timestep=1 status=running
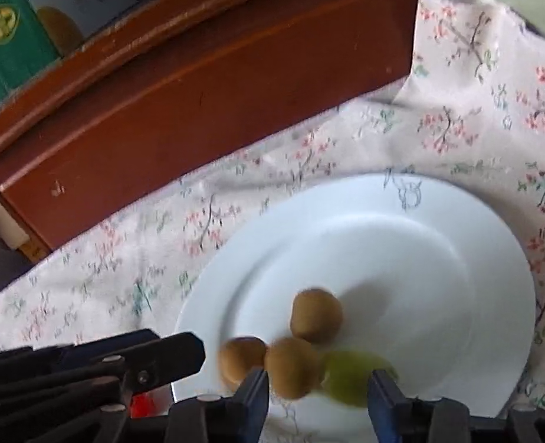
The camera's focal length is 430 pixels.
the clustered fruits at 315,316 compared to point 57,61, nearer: the clustered fruits at 315,316
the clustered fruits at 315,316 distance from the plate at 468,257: 0.09 m
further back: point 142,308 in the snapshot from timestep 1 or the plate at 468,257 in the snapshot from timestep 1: point 142,308 in the snapshot from timestep 1
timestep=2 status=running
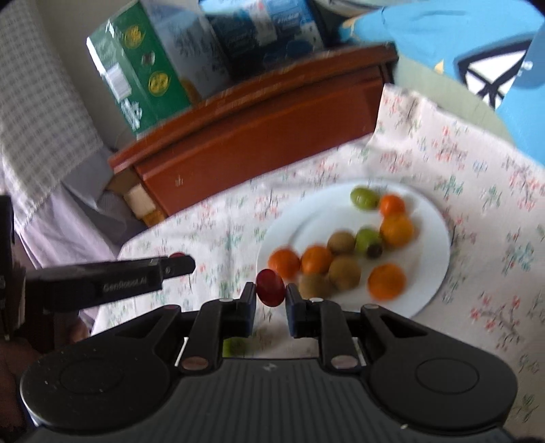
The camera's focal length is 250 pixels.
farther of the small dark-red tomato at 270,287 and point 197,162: point 197,162
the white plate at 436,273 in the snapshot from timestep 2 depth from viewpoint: 0.19 m
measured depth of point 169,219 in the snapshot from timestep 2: 0.46 m
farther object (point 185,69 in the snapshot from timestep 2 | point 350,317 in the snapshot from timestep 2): point 185,69 in the snapshot from timestep 2
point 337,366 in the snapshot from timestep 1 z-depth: 0.20 m
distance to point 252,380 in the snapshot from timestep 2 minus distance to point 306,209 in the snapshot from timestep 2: -0.27 m
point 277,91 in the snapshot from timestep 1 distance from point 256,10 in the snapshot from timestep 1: 0.07 m
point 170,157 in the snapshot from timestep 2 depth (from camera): 0.38 m
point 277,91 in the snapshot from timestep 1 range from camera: 0.36 m
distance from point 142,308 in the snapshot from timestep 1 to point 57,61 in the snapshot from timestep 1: 0.21 m
